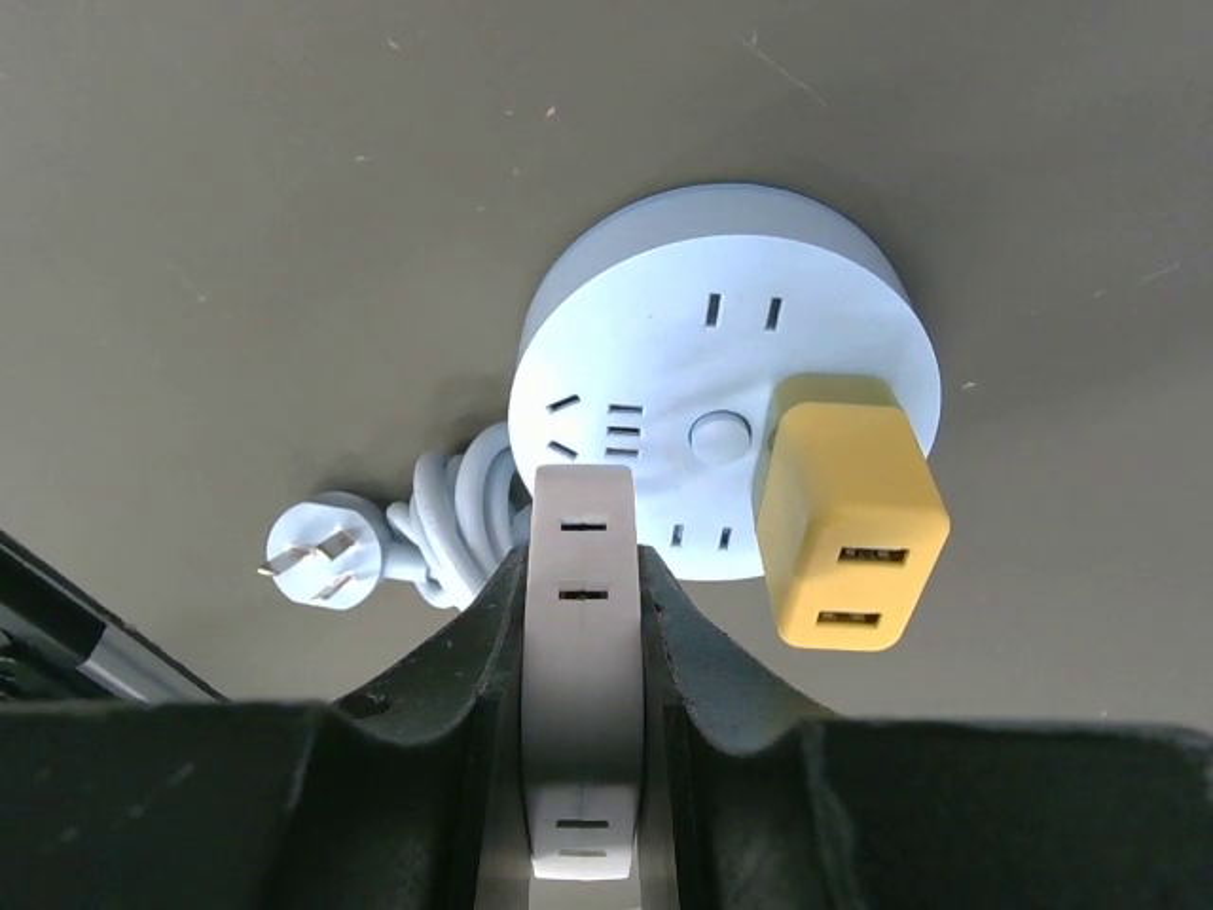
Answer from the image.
Q: To push the yellow adapter away from the white plug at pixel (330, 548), which side of the yellow adapter does my hand go on, right or left, from the camera's view?
a. left
b. right
A: a
Q: If I put my fingers on the left side of the yellow adapter, from the camera's view, are they between the yellow adapter and the white plug?
a. no
b. yes
A: b
